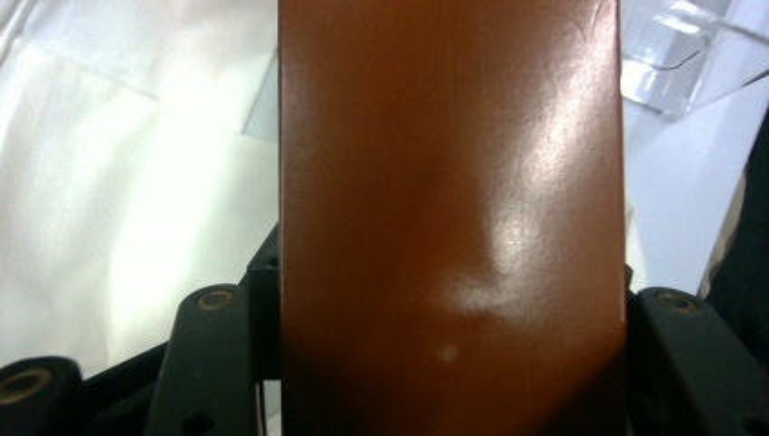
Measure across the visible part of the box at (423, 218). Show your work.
Actual size: about 5.9 cm
Edges: (282, 218), (622, 218)
Apparent size = 622 - 282 = 340 px
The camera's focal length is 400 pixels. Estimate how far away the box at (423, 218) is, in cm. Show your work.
Depth = focal length * actual size / apparent size = 400 * 5.9 / 340 = 6.9 cm
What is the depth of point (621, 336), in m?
0.07
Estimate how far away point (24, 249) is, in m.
0.20
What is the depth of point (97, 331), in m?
0.21
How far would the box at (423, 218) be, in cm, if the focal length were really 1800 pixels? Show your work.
Depth = focal length * actual size / apparent size = 1800 * 5.9 / 340 = 31.2 cm
